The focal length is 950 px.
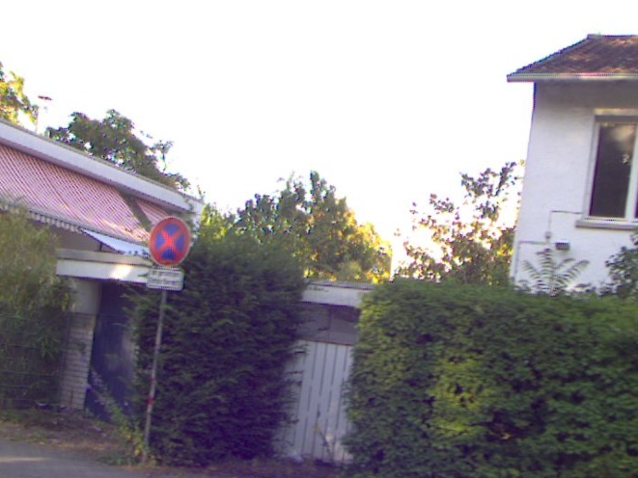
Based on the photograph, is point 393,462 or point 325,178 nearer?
point 393,462

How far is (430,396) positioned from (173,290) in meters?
3.59

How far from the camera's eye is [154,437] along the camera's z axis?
1152cm

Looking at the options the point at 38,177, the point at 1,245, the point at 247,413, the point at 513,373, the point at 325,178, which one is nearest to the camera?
the point at 513,373

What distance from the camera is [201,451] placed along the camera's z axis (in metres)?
11.5

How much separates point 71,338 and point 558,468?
8983mm

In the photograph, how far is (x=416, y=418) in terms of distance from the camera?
31.1 ft

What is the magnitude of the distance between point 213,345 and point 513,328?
3.95 meters

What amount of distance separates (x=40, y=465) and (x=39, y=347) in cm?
499

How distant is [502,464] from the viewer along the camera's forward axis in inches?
371

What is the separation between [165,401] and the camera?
11364 mm

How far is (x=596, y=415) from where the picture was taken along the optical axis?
8798 mm

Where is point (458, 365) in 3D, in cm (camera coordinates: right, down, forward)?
(139, 122, 947)

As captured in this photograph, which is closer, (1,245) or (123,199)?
(1,245)

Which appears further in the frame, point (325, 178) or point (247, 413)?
point (325, 178)

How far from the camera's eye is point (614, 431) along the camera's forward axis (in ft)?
28.5

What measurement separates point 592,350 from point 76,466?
569cm

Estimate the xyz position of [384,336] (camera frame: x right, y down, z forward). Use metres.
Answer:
(0.67, 0.98, 9.71)

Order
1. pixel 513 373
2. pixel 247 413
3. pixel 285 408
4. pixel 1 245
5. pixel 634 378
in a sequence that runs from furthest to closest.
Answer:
1. pixel 1 245
2. pixel 285 408
3. pixel 247 413
4. pixel 513 373
5. pixel 634 378

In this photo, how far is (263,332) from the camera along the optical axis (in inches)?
497

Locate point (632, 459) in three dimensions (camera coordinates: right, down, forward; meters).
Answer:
(3.16, 2.14, 9.51)

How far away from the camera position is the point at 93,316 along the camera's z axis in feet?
50.1

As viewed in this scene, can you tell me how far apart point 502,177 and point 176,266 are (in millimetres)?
13774
